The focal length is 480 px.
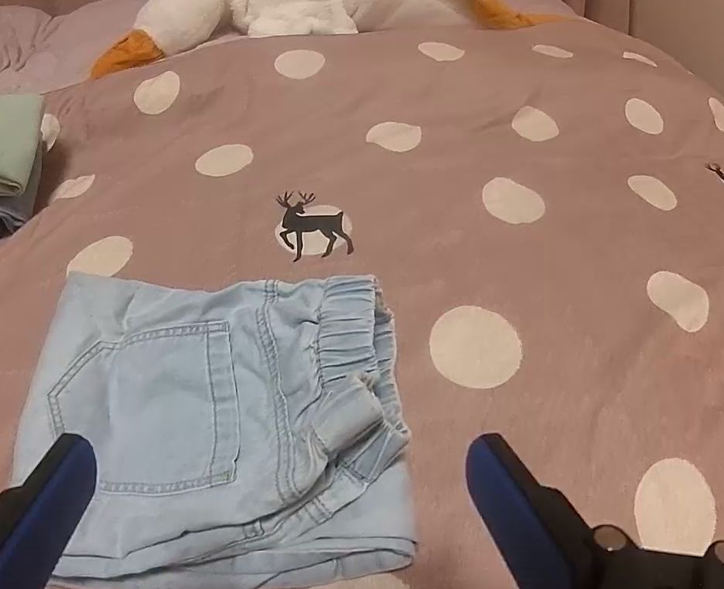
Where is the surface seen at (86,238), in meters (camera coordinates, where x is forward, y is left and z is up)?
(0.412, 0.271, 0.058)

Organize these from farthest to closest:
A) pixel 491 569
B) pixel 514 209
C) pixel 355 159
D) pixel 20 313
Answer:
pixel 355 159 → pixel 514 209 → pixel 20 313 → pixel 491 569

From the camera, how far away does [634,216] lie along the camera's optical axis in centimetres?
43.6

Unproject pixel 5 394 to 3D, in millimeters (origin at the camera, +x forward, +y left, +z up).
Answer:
(274, 262, -74)

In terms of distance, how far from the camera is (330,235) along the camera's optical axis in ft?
1.338

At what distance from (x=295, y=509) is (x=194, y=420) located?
8.1cm

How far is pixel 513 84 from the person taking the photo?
589 mm

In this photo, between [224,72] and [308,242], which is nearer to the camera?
[308,242]

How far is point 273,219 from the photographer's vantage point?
1.399ft

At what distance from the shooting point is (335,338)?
244 millimetres

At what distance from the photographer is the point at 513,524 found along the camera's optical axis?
0.089 metres

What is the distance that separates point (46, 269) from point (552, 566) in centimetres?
46.0

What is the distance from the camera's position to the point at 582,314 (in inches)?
13.26

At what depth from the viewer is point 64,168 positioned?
0.521 meters

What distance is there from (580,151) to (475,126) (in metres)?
0.137

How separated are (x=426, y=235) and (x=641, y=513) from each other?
0.279 m

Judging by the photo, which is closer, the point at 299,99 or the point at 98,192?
the point at 98,192

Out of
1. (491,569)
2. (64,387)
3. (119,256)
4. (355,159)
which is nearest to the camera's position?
(491,569)

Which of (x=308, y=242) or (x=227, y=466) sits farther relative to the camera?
(x=308, y=242)

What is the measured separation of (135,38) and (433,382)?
29.85 inches

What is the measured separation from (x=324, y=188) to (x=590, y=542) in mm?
430

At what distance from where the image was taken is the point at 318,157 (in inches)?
20.15

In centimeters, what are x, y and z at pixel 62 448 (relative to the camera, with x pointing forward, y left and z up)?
(8.8, 6.7, -3.5)
